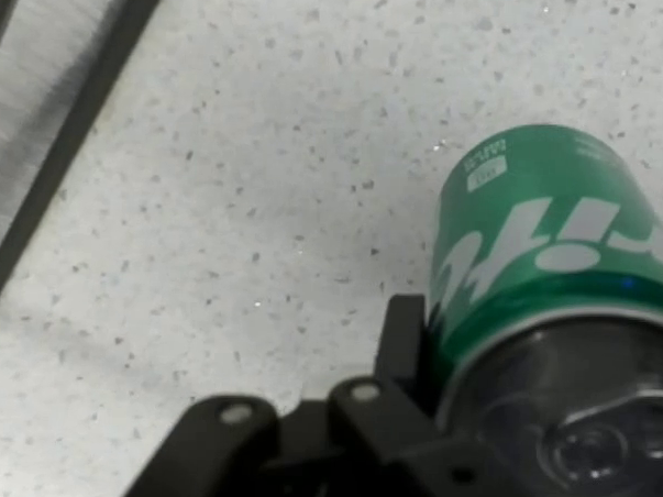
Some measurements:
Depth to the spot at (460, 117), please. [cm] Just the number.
23.4

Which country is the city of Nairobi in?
Nairobi is in Kenya.

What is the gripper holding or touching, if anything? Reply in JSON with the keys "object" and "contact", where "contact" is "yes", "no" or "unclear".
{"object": "drink can", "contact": "unclear"}

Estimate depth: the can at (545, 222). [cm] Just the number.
14.5

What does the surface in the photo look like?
Pale with dark speckles

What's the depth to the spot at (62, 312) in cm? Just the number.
27.0

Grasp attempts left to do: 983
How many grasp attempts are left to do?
There are 983 grasp attempts left to do.

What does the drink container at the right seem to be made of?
Metal, likely aluminium

